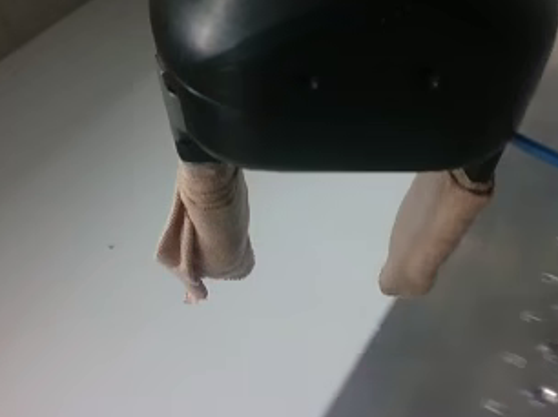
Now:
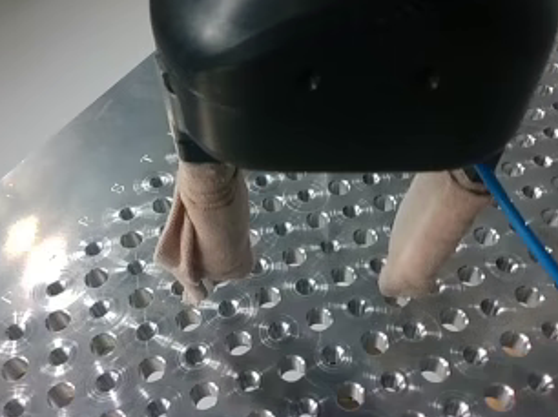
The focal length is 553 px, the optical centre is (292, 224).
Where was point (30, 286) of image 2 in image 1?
out of view
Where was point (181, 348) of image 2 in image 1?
out of view
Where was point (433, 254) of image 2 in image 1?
moved
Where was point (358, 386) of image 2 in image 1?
out of view
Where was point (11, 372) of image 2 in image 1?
out of view
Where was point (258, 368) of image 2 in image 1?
out of view
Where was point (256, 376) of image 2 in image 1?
out of view
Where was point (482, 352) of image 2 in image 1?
out of view
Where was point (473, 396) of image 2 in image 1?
out of view
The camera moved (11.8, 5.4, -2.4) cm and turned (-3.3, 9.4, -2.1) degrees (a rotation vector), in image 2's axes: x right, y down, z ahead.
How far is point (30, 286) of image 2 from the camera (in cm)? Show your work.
Match in image 1: out of view, so can't triangulate
Depth ≈ 20.2 cm
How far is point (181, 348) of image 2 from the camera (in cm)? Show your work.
Match in image 1: out of view, so can't triangulate
Depth ≈ 18.4 cm
